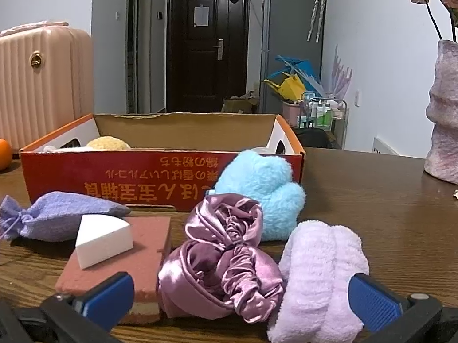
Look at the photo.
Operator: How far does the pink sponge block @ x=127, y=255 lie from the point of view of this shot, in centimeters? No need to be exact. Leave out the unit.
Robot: 22
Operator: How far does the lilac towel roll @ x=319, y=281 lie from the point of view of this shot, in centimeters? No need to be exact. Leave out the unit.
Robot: 19
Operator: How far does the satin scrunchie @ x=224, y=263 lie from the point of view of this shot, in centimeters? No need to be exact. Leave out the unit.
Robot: 22
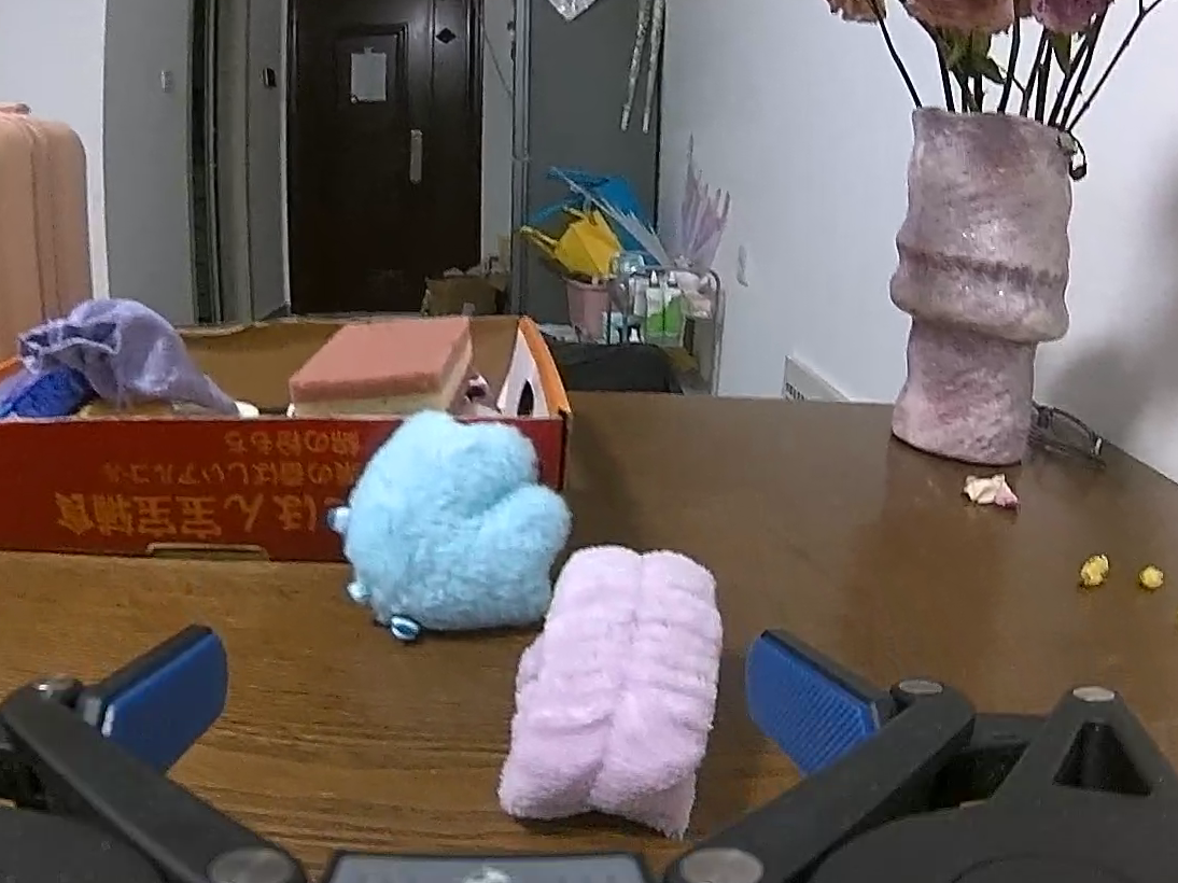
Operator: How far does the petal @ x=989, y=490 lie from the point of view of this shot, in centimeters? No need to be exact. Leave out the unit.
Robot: 43
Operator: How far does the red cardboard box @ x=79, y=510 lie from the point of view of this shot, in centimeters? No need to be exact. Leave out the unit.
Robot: 35
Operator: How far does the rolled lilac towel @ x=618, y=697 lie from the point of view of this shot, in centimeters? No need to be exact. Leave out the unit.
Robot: 20
